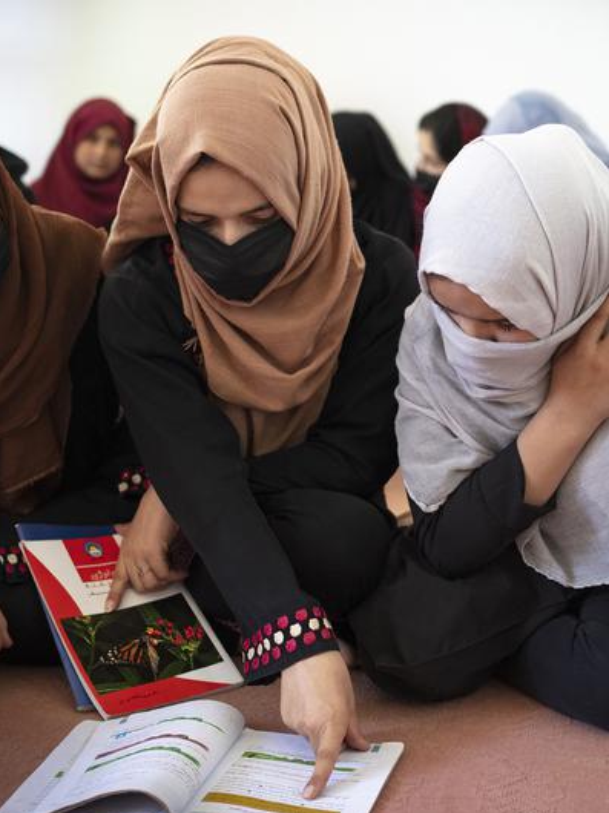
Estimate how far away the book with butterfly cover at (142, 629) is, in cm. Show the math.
Endpoints: (88, 525), (157, 708)
Real size ≈ 27.0 cm
Size in the image = sqrt((157 - 88)^2 + (708 - 525)^2) = 196 px
Focal length ≈ 1100 px
Depth = focal length * real size / size in the image = 1100 * 27.0 / 196 = 151.5 cm
